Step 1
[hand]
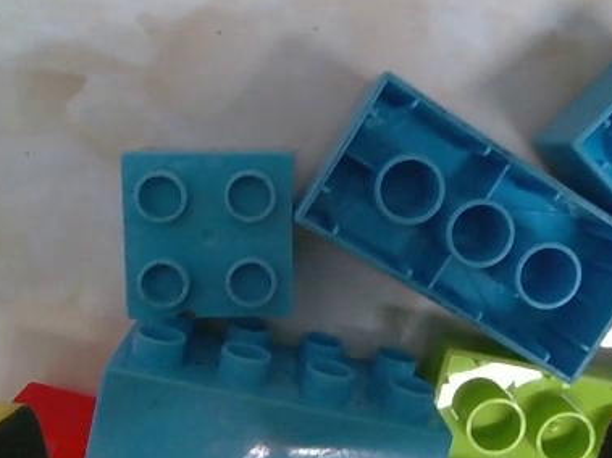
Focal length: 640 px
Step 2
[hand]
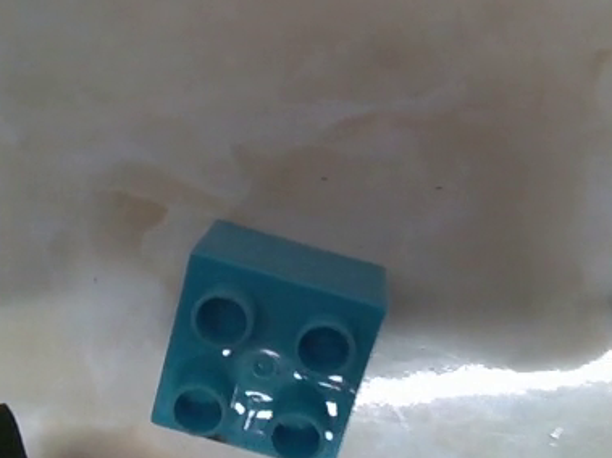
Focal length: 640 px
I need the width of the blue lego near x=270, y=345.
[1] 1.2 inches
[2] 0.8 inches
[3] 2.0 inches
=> [1]
